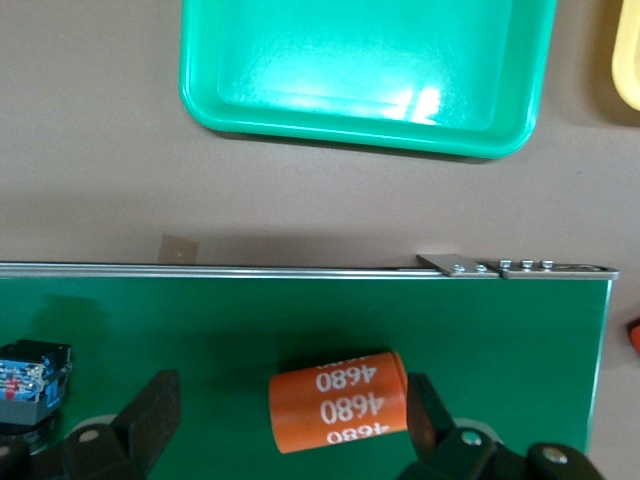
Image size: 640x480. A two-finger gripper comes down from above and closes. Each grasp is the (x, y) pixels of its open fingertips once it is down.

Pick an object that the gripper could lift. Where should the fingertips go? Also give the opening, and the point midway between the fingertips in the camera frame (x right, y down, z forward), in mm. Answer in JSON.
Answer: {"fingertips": [[267, 403], [408, 367]], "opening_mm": 90, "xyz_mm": [10, 89, 240]}

